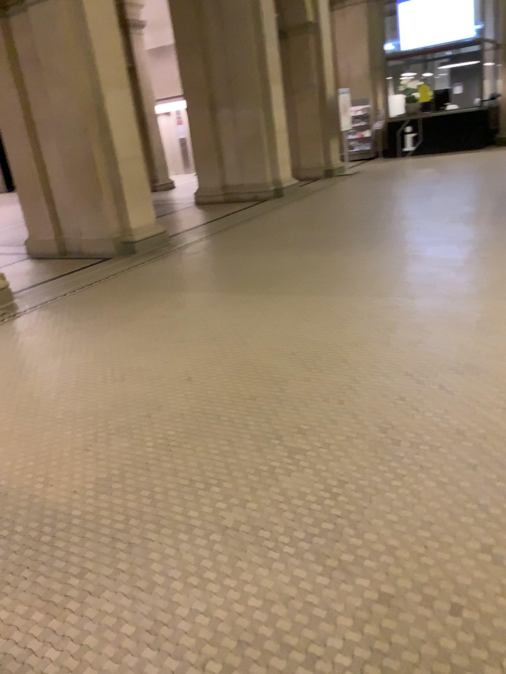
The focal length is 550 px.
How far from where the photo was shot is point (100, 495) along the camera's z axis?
2.33 meters

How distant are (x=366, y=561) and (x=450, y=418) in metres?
0.96

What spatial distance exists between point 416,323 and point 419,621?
7.62ft

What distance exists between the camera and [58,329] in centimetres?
457

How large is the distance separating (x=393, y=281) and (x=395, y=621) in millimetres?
3291

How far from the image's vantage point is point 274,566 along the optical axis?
182 centimetres

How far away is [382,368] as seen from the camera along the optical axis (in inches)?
122

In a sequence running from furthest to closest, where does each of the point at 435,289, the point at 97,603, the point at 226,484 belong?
the point at 435,289, the point at 226,484, the point at 97,603

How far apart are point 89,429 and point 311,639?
1.71m

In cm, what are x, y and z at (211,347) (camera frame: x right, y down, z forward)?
(-27, 12, 372)

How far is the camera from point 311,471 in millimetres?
2289

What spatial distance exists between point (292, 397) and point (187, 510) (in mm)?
953

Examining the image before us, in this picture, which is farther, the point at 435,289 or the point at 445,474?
the point at 435,289

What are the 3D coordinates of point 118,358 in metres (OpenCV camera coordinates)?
(-0.91, 0.19, 3.78)

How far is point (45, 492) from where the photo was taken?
2.40 metres

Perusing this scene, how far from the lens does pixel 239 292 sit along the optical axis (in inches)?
189

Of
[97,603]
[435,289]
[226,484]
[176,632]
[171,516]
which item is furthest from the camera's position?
[435,289]

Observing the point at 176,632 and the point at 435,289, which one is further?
the point at 435,289

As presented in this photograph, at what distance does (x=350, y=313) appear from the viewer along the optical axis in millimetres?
3982

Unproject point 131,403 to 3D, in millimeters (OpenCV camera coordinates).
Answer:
(-673, 411, 3111)

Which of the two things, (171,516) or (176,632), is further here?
(171,516)

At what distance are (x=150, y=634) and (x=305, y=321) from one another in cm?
260

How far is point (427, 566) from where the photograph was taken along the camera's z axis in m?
1.73
